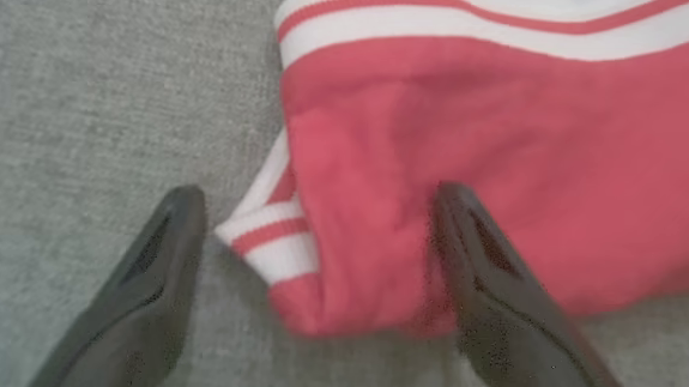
Which is farther out, the spot at (417, 288) or the spot at (110, 333)?
The spot at (417, 288) is further.

depth from camera for the spot at (283, 319)
(in cm) No need to be exact.
Somewhere near 10 cm.

Give me the range from the camera to the spot at (112, 245). (in cm) No need to be exact.
Close to 9 cm.

Is distance camera to the spot at (106, 133) smaller than 5 cm? (Y/N)
N

